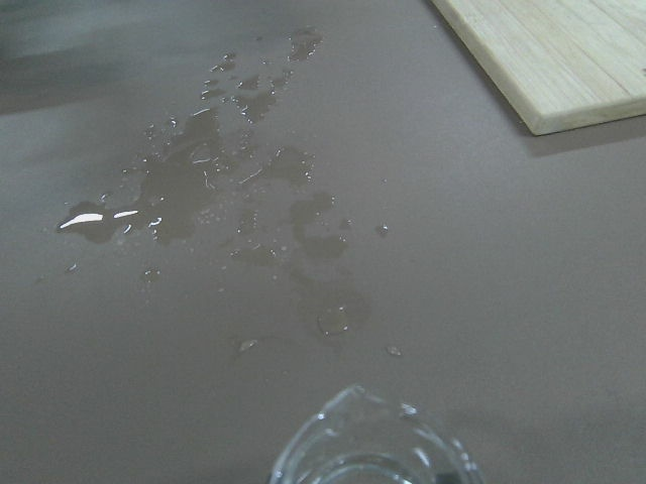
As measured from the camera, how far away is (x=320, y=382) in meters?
0.225

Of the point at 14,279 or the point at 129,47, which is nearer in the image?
the point at 14,279

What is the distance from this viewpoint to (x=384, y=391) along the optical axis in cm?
21.8

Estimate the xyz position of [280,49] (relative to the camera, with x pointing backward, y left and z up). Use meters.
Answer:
(-0.440, 0.042, 0.180)

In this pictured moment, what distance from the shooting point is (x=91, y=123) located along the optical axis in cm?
39.7

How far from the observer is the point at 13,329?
0.266 m

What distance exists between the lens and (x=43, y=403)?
234mm

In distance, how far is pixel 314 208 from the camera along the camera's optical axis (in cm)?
30.0

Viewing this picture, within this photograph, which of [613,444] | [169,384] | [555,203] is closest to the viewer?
[613,444]

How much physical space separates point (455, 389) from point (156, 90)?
0.357 m

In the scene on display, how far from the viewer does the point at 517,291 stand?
24.4 cm

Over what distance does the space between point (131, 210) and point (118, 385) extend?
0.425 ft

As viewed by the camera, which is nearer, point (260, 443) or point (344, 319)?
point (260, 443)

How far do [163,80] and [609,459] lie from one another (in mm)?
429

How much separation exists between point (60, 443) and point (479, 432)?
7.63 inches

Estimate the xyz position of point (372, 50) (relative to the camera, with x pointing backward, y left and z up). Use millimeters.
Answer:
(-418, -44, 170)

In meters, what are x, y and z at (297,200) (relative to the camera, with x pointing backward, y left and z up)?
(-0.307, 0.018, 0.027)

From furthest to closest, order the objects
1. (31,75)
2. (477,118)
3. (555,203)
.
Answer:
1. (31,75)
2. (477,118)
3. (555,203)

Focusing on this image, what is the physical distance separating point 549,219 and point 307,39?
0.954 feet

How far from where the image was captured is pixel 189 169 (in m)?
0.340

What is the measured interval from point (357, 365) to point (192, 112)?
0.265 meters

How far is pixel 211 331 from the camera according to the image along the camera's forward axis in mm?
250

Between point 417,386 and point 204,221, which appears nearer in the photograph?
point 417,386
